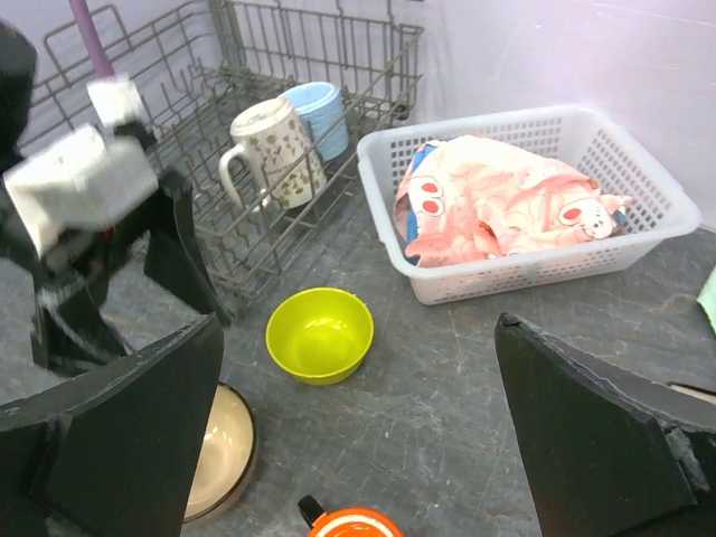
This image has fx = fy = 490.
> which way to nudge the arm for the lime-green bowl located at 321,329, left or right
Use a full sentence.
For alignment with the lime-green bowl located at 321,329, the direction of travel is left.
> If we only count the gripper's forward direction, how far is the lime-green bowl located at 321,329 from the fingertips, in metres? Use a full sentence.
Only counting the approach direction, the lime-green bowl located at 321,329 is forward of the fingertip plane by 0.217 m.
